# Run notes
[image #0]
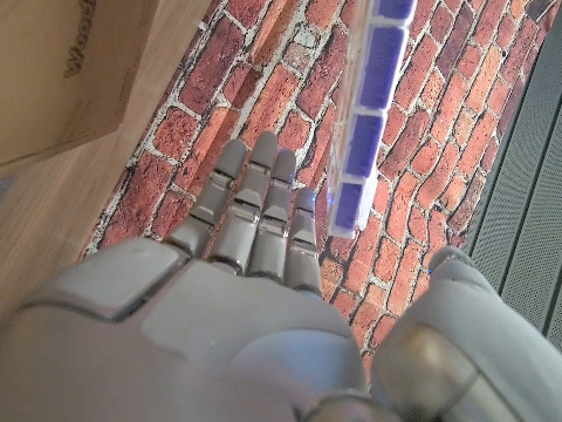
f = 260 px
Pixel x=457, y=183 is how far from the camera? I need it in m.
0.726
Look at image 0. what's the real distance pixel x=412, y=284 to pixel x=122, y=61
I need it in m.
0.707
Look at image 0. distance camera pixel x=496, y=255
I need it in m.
1.329
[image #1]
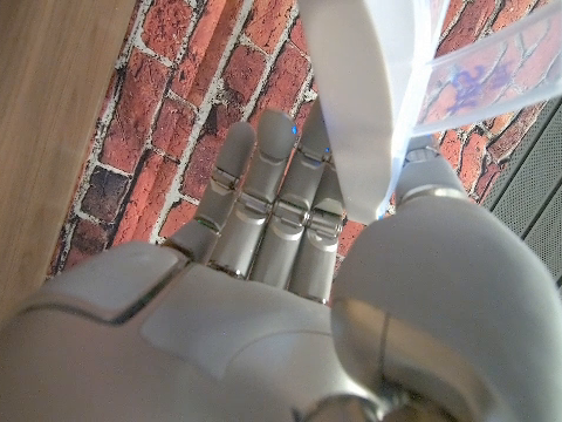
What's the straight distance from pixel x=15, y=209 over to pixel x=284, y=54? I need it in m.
0.441
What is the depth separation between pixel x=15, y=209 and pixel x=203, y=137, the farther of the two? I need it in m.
0.171
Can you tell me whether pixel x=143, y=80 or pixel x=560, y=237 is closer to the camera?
pixel x=143, y=80
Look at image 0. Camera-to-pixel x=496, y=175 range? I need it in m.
1.500
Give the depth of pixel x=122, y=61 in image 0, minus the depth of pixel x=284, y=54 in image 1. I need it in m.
-0.304
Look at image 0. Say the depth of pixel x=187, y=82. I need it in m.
0.511
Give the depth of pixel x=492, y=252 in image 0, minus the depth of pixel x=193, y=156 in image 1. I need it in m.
0.851
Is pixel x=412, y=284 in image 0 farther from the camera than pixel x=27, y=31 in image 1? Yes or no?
yes
